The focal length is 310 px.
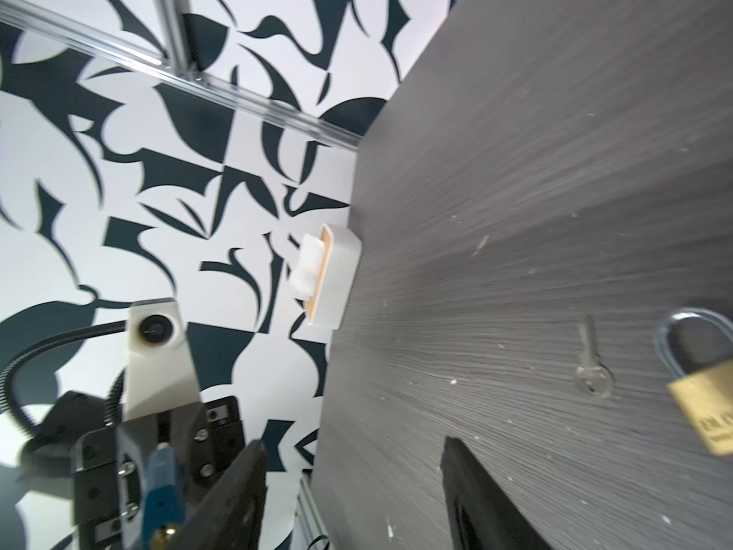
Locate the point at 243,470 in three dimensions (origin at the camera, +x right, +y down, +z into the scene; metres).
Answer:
(-0.031, 0.046, 0.077)

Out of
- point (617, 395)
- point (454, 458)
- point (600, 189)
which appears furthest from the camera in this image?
point (600, 189)

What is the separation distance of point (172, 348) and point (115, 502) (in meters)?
0.091

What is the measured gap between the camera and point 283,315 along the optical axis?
0.693m

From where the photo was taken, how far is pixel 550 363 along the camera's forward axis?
0.655 feet

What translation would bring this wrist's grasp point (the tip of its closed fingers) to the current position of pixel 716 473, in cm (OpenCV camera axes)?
(14.6, 2.3, 3.5)

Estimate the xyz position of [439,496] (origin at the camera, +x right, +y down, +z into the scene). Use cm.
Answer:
(6.3, 18.0, 26.7)

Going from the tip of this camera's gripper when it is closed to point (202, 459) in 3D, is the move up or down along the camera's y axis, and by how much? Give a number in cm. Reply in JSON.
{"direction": "down", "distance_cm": 6.3}

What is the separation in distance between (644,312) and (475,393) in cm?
12.8

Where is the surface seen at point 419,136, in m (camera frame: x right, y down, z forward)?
(0.074, -0.182, 0.440)

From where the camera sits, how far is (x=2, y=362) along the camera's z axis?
492 millimetres

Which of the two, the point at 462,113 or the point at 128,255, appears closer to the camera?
the point at 462,113

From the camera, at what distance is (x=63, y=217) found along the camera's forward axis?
55.1cm

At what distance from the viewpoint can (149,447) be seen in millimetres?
165

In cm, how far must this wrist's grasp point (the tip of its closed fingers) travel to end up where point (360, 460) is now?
37.8

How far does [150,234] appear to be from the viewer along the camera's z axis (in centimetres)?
60.6

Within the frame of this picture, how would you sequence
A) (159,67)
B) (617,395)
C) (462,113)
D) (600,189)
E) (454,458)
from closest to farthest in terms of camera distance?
(454,458) → (617,395) → (600,189) → (462,113) → (159,67)

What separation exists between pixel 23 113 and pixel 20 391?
47.1 cm

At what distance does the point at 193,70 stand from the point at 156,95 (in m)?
0.092

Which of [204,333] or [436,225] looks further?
[204,333]

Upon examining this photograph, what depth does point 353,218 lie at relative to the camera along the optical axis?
67.1 cm

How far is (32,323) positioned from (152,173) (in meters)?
0.328

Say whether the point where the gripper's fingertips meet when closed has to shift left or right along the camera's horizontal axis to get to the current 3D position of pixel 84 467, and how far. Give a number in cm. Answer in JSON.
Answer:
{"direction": "left", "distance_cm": 16.6}

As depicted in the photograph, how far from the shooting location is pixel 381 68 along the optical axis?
1.946 ft

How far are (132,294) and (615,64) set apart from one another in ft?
2.411

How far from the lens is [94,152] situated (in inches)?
23.01
